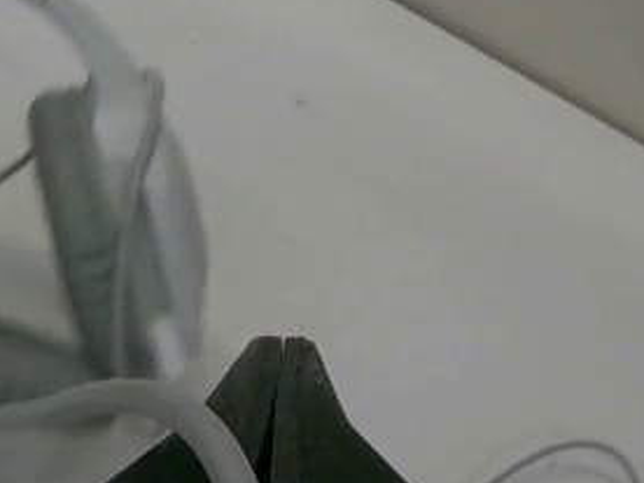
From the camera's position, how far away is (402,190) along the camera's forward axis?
1.981 ft

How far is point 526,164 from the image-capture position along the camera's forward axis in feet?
2.15

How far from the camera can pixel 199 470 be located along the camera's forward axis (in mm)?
91

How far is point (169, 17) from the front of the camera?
61.8 centimetres

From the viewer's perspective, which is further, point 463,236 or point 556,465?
point 463,236

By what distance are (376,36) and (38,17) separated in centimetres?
24.1

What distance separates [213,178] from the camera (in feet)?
1.83

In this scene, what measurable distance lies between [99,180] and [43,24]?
299 mm

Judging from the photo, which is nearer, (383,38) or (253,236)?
(253,236)

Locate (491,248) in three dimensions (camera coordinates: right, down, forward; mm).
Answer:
(111, 5, 602)

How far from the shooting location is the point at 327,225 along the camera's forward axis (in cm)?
56.7

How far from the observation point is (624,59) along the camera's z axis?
666 mm

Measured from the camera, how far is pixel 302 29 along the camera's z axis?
65.5 centimetres

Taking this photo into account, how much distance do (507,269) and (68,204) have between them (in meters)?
0.35

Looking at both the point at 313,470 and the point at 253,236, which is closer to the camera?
the point at 313,470

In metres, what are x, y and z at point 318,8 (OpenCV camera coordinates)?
(-0.003, -0.171, 0.672)

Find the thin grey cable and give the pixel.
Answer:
(222, 463)

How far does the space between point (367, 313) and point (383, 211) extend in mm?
78
